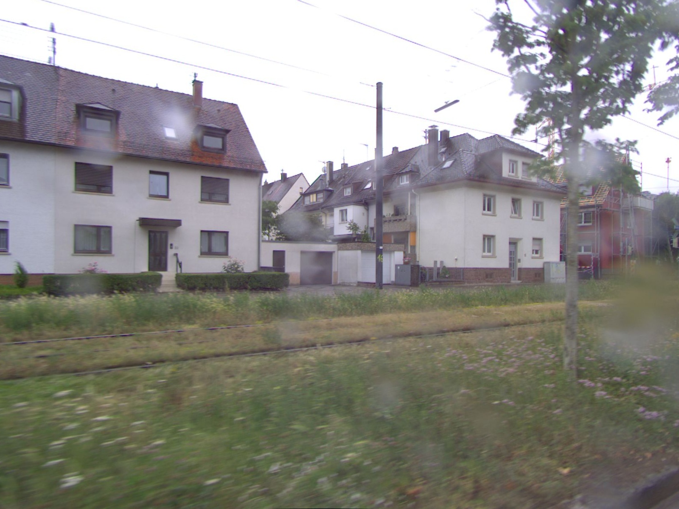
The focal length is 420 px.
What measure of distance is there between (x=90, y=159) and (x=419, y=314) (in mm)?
16870

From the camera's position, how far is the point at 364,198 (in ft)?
123

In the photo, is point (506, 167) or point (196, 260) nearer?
point (196, 260)

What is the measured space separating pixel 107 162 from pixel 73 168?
1441 millimetres

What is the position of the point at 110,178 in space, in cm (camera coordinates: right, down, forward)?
(-1095, -351, 1967)

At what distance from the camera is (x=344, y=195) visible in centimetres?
4001

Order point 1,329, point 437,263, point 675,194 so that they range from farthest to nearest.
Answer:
1. point 675,194
2. point 437,263
3. point 1,329

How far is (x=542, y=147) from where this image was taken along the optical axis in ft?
15.1

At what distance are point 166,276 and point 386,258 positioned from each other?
1376 cm

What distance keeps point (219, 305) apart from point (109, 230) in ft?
40.9

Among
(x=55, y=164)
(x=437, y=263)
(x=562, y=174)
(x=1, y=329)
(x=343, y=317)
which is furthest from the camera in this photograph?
(x=437, y=263)

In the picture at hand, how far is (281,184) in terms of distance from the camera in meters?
56.6

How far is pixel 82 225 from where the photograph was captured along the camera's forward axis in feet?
63.7

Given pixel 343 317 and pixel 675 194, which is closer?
pixel 343 317

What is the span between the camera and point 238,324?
9.61 metres

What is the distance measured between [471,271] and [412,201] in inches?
304

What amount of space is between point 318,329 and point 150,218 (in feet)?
47.1

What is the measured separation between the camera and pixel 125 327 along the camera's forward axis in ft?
28.8

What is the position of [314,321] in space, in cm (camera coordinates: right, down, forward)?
(-61, 157, 1013)

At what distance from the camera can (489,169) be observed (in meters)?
30.6

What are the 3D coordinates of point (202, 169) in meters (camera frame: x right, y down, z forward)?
(-7.28, -4.32, 22.00)

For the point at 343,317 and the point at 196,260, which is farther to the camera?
the point at 196,260

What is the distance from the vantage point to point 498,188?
1188 inches
